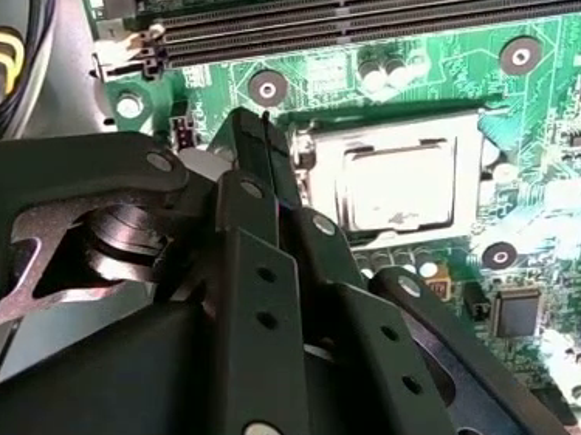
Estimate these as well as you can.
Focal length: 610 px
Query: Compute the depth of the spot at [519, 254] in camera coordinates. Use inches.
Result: 8.9
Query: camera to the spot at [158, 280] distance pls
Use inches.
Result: 4.4
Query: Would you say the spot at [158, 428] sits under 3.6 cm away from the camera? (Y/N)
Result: N.
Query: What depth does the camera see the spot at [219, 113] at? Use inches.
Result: 7.4
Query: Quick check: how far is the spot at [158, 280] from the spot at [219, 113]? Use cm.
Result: 8.8
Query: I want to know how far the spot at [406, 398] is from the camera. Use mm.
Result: 85
